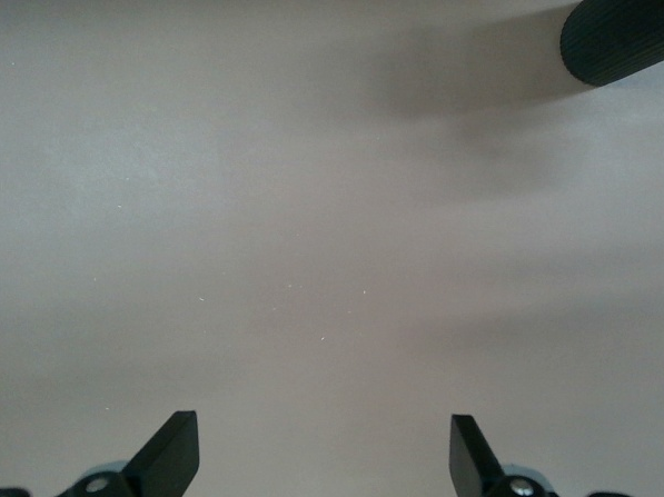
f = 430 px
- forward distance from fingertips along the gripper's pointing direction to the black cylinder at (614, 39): 260 millimetres
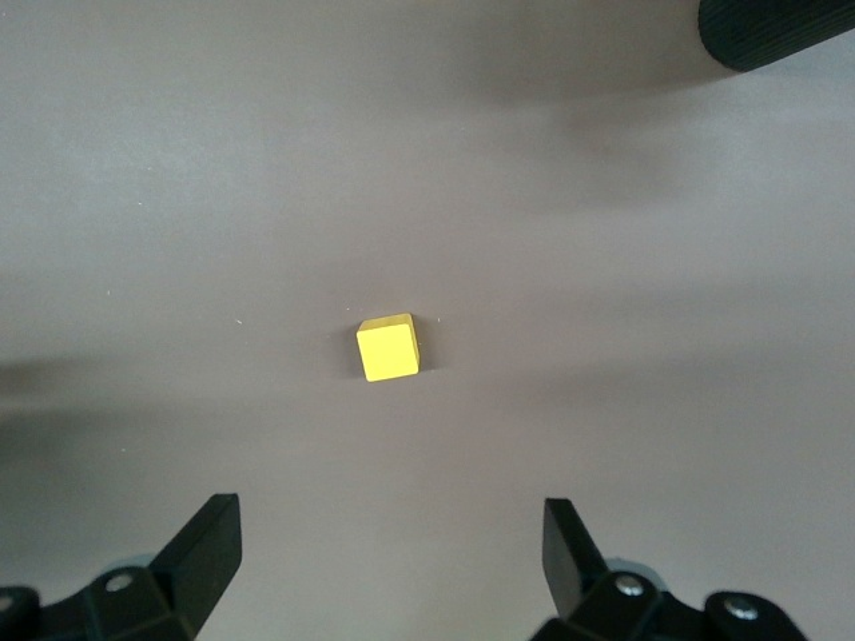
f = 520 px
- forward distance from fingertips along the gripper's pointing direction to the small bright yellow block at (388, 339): 313 millimetres
